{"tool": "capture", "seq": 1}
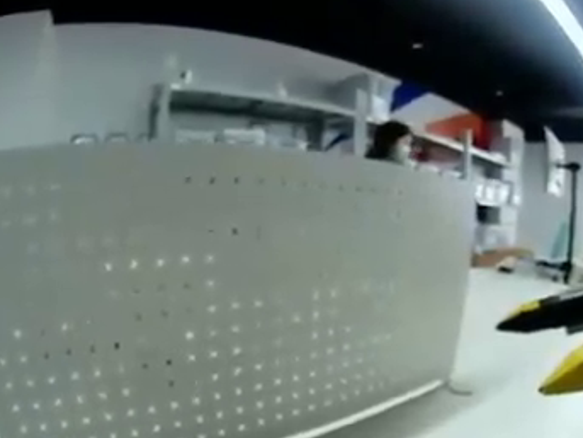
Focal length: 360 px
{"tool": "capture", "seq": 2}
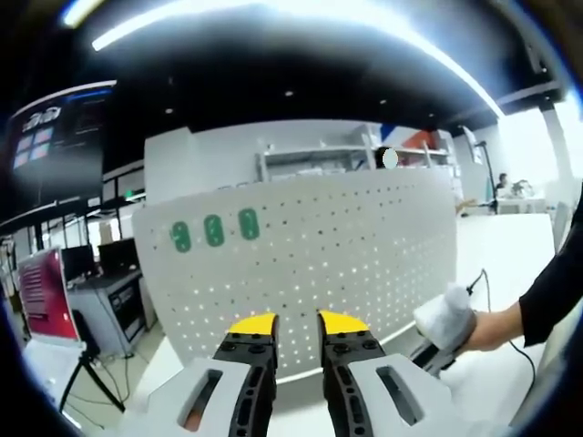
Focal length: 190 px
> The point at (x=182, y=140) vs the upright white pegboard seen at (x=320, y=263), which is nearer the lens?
the upright white pegboard seen at (x=320, y=263)
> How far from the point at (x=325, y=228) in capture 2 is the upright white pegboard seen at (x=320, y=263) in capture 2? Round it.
5 centimetres
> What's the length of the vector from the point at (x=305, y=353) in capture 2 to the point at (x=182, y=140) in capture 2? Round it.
294 centimetres
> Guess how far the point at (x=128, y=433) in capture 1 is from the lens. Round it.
31 centimetres
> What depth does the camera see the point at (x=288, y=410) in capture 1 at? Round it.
41 centimetres
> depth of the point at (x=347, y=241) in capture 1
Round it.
44 centimetres
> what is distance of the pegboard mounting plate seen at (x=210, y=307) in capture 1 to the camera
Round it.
36 centimetres
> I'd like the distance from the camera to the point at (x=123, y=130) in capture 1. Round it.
250 centimetres
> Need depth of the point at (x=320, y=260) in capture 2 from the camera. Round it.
30 centimetres
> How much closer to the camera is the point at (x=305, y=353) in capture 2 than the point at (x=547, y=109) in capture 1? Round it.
350 centimetres
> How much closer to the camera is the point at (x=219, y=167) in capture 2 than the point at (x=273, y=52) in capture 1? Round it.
45 centimetres
